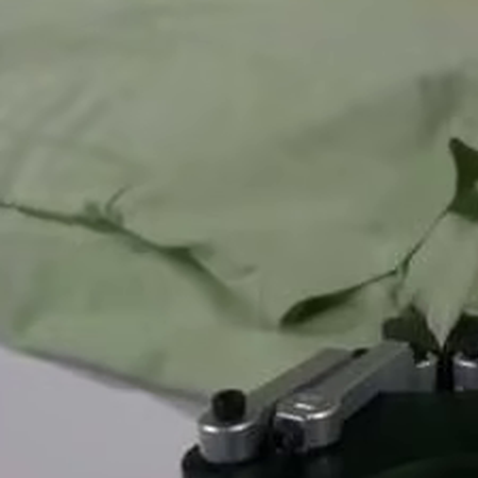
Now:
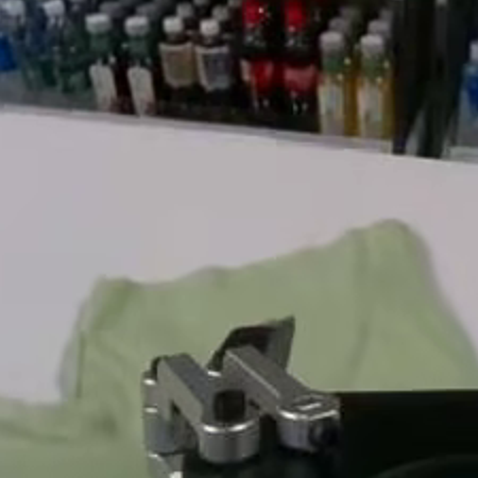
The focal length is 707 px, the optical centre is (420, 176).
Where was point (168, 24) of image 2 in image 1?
out of view
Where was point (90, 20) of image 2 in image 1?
out of view
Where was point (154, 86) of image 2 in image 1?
out of view
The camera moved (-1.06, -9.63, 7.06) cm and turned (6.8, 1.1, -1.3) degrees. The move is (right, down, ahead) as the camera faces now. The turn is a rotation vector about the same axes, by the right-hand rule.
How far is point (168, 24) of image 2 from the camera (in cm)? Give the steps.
Match in image 1: out of view, so can't triangulate
Estimated depth: about 122.9 cm
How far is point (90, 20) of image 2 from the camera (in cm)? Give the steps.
Match in image 1: out of view, so can't triangulate
Estimated depth: about 124.6 cm
